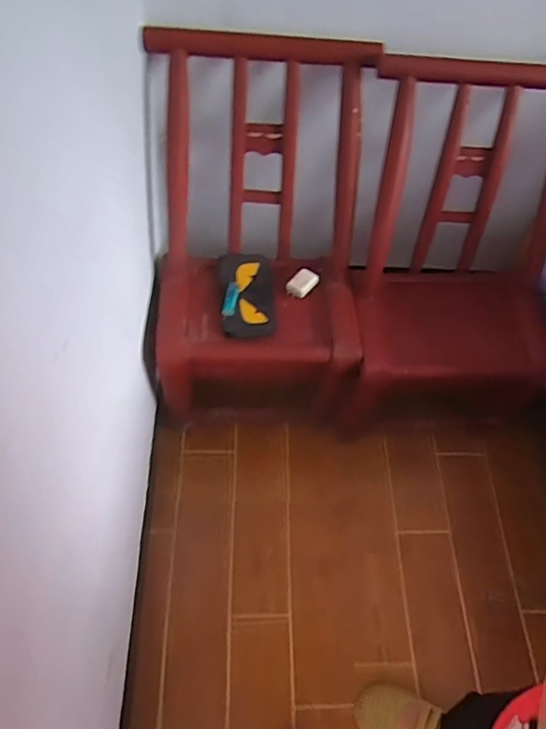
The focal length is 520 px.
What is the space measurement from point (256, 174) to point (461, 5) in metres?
0.453

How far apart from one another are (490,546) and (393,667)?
0.332 m

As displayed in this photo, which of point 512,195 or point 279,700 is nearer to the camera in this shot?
point 279,700

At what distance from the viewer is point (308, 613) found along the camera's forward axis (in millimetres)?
1051

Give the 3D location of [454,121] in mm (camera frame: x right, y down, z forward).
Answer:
(353, -471, 998)

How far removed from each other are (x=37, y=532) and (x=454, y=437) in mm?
917

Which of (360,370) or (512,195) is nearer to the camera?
(360,370)

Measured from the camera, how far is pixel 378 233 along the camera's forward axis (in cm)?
114.5

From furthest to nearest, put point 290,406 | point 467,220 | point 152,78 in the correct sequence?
1. point 290,406
2. point 467,220
3. point 152,78

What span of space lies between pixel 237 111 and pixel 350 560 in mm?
915

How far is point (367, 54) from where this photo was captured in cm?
88.6

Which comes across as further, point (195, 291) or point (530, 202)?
point (530, 202)

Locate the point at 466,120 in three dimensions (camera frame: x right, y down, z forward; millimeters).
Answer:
(374, -471, 992)

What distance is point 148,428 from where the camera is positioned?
1.135m

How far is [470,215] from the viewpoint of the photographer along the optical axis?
103.5cm

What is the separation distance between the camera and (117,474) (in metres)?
1.098

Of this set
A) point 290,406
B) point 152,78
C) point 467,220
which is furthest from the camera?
point 290,406

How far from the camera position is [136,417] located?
1122 mm

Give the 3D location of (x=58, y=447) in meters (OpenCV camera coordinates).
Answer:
(-0.426, 0.164, 1.046)

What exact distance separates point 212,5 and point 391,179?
0.465 metres

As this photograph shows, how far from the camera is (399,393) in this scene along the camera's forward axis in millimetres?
1085

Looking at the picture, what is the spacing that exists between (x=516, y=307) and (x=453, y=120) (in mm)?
397

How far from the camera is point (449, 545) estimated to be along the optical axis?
113.4 cm
